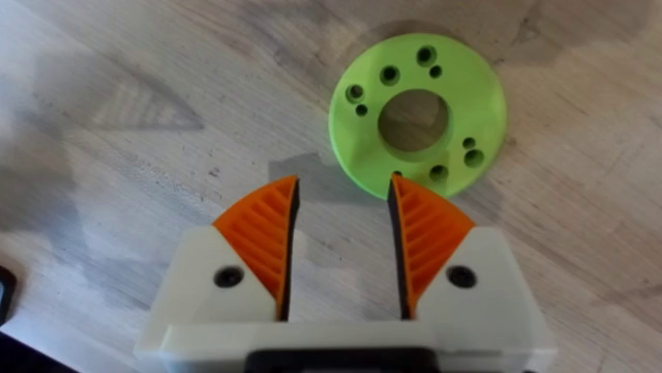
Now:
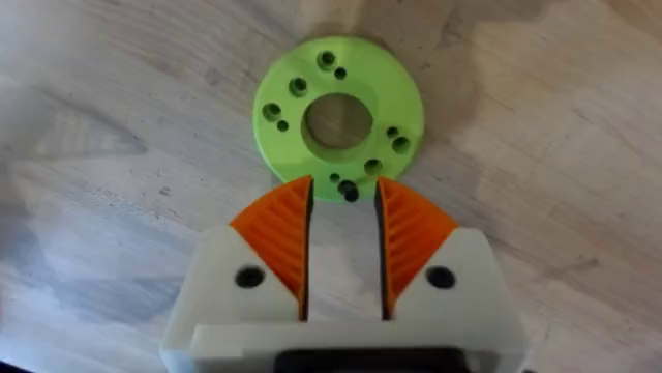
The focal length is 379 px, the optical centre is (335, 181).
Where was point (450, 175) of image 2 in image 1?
[512, 178]
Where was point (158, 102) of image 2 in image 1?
[223, 78]
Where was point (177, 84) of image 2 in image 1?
[244, 62]
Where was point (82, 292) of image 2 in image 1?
[112, 273]
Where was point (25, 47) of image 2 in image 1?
[102, 14]
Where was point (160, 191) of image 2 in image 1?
[210, 171]
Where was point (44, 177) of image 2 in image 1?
[96, 148]
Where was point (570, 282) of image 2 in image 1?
[630, 309]
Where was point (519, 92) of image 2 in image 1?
[595, 95]
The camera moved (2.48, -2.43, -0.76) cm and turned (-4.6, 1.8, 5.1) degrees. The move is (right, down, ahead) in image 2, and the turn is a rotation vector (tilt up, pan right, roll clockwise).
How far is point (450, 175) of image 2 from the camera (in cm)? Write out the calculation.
In image 1: (512, 178)
Lens distortion: small
Without the rotation = (512, 178) rotated by (4.6, -1.8, -5.1) degrees = (496, 133)
Disparity in x = 496 - 450 = 46 px
Pixels from centre = 496 - 335 = 161 px
Depth = (focal length * move right - pixels from centre * move ahead) / disparity = (379 * 2.48 - 161 * (-0.76)) / 46 = (939.92 - (-122.36)) / 46 = 1062.28 / 46 = 23.1 cm
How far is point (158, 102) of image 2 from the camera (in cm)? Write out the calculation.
In image 1: (223, 78)
Lens distortion: small
Without the rotation = (223, 78) rotated by (4.6, -1.8, -5.1) degrees = (197, 55)
Disparity in y = 55 - 102 = -47 px
Pixels from centre = 55 - 181 = -126 px
Depth = (focal length * move down - pixels from centre * move ahead) / disparity = (379 * (-2.43) - (-126) * (-0.76)) / (-47) = (-920.97 - 95.76) / (-47) = -1016.73 / (-47) = 21.6 cm
